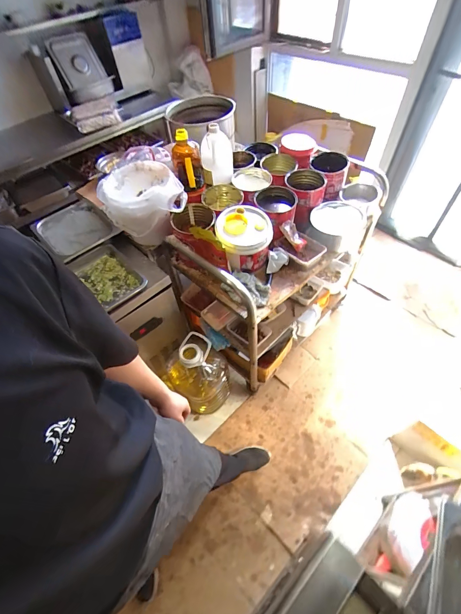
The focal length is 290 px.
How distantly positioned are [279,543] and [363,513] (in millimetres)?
434

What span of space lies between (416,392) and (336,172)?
48.52 inches

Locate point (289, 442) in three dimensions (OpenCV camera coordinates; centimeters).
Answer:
(30.9, 71.6, 154.1)

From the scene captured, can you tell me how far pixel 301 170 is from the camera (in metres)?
1.189

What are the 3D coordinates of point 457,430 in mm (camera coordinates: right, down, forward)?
(1082, 590, 1396)

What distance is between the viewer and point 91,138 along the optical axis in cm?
171.7

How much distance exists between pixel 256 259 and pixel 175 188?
394 millimetres

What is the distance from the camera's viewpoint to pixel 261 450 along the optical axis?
4.909 ft

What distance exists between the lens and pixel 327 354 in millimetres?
1816

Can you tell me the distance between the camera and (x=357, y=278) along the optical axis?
2048mm

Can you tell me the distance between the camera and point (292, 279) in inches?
45.22

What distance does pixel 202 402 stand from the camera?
1.487 meters

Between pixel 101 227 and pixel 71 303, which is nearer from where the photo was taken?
pixel 71 303

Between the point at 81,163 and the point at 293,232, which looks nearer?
the point at 293,232

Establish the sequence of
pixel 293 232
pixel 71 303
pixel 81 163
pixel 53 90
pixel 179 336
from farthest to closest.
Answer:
pixel 81 163 → pixel 53 90 → pixel 179 336 → pixel 293 232 → pixel 71 303

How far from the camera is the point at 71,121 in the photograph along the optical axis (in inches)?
64.48

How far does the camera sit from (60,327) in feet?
0.858

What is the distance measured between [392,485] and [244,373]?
87.1cm

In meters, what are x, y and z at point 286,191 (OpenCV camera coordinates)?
(0.223, -0.459, 1.159)

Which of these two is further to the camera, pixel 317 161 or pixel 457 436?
pixel 457 436

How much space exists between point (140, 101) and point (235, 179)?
93.9 centimetres

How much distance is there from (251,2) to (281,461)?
239.8 cm

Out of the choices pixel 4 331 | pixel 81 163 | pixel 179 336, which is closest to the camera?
pixel 4 331
